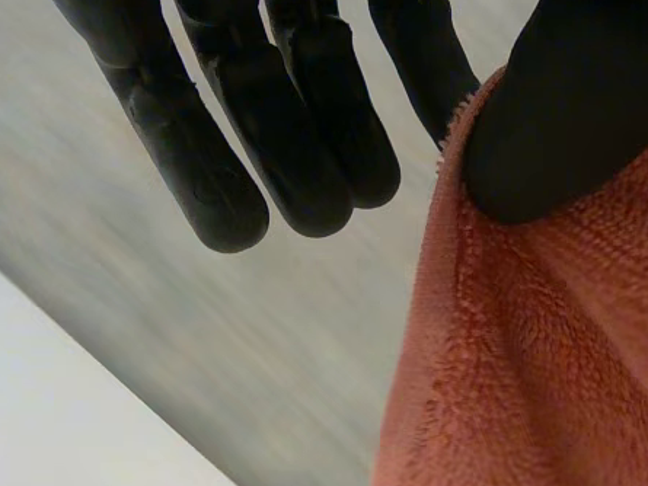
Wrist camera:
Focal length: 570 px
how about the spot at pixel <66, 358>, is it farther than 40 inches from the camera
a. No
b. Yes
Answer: a
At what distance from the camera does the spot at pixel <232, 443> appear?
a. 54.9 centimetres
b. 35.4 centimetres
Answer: a
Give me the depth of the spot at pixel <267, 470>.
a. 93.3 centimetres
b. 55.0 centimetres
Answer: b
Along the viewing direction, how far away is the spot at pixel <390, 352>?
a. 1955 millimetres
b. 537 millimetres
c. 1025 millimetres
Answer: b
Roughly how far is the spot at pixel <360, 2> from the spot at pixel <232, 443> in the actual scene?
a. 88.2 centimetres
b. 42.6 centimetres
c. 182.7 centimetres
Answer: b
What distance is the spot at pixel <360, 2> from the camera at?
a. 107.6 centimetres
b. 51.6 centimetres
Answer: b
